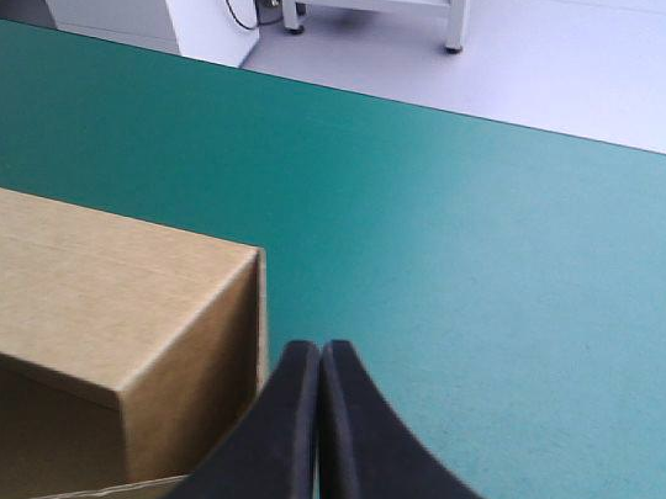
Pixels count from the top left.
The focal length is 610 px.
Operator: Measured from the camera, is pixel 603,143 farther than pixel 125,14? Yes or no?
Robot: No
Operator: What's the camera depth reading for pixel 19,171 (metres)?
Robot: Around 0.579 m
Operator: depth check: pixel 460,341 beyond pixel 415,181? Yes or no?
Robot: No
